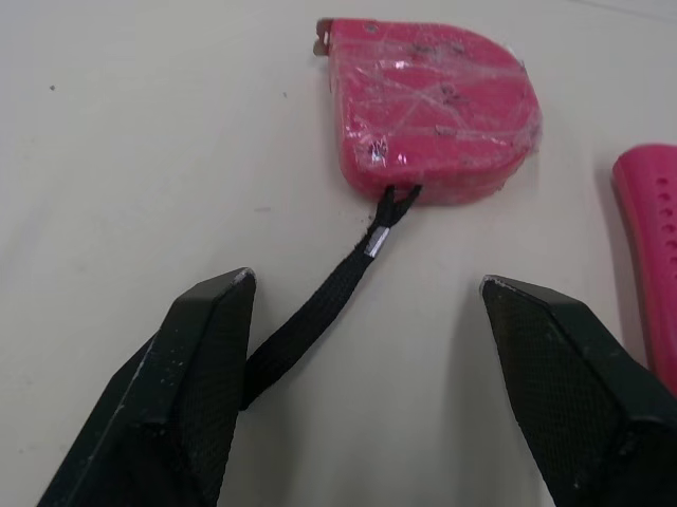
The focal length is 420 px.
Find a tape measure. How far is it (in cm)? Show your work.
Pixel: (434, 106)
Opposite edges: (334, 108), (540, 121)
Size in pixels = sqrt((540 - 334)^2 + (121 - 108)^2) = 206 px
Physical size ≈ 5.6 cm
Depth = focal length * physical size / size in pixels = 420 * 5.6 / 206 = 11.4 cm
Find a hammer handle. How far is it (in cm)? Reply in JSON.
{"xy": [647, 243], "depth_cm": 10.2}
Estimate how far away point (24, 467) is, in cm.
8.2
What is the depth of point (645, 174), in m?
0.110
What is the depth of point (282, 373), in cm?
9.3
